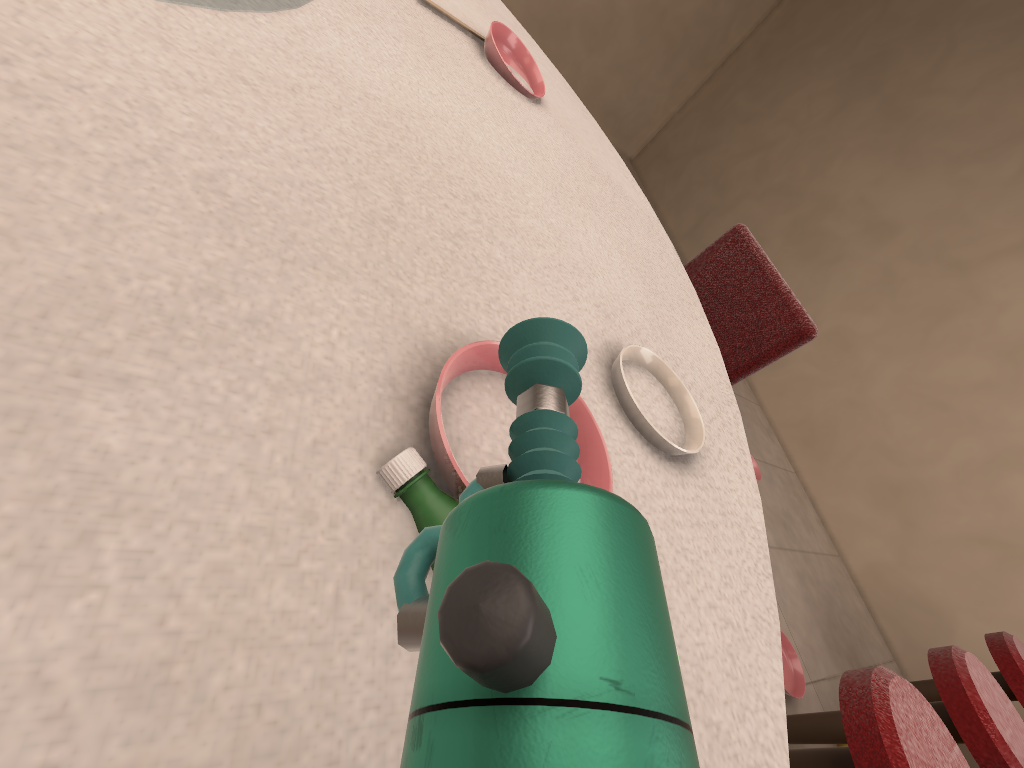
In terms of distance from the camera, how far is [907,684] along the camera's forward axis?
0.933 meters

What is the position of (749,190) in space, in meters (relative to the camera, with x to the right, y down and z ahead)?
(2.292, -1.867, 4.274)

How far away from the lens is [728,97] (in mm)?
4790

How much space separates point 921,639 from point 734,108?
4.878 meters

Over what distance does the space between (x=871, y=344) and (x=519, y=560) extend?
158.22 inches

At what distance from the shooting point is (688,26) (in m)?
4.662

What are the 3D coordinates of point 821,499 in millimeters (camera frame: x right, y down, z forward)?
(2193, 818, 3138)

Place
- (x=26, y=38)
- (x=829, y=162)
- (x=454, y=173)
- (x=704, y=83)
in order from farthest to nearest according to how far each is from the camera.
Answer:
(x=704, y=83), (x=829, y=162), (x=454, y=173), (x=26, y=38)

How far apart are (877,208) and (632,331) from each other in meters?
3.965

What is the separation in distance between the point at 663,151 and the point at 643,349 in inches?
227.85

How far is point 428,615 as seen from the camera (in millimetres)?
68

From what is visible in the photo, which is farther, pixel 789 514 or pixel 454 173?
pixel 789 514

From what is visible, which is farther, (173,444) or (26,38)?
(26,38)

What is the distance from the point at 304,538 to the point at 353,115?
443 millimetres

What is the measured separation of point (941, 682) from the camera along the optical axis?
1.232 metres

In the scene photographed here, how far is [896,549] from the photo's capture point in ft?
9.044

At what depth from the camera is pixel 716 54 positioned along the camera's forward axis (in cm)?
491.2

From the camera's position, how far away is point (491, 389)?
1.223ft

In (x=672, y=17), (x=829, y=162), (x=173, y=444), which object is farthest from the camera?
(x=672, y=17)

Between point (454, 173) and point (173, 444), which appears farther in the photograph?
point (454, 173)

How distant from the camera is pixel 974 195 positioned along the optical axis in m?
2.917

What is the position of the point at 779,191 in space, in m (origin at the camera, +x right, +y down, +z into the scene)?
(2.430, -1.749, 4.024)

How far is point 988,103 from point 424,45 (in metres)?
4.265
